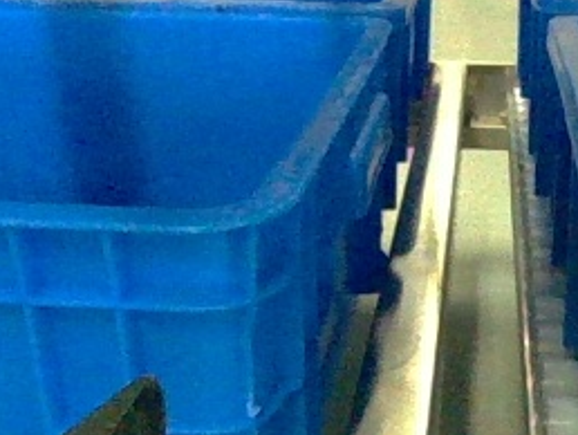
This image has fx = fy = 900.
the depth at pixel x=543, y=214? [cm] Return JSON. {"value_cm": 66.6}
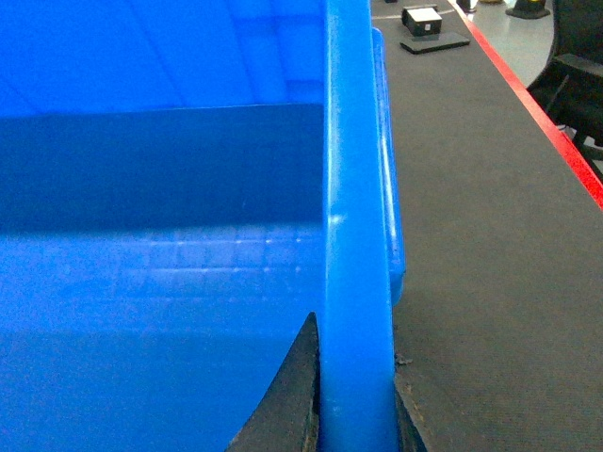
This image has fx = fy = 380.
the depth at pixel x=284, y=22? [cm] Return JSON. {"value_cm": 23.8}
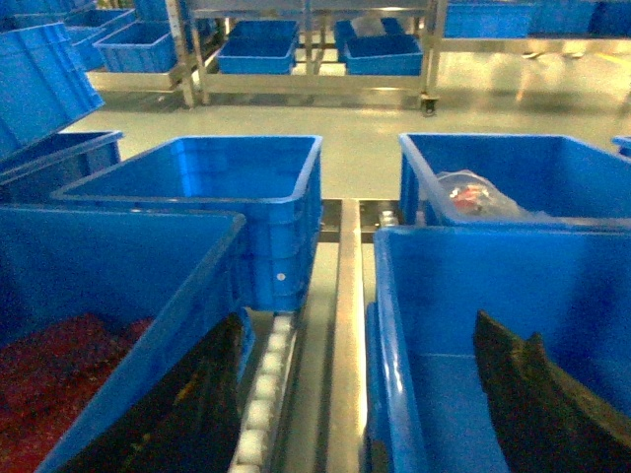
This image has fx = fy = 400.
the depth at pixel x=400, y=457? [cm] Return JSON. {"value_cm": 17.6}
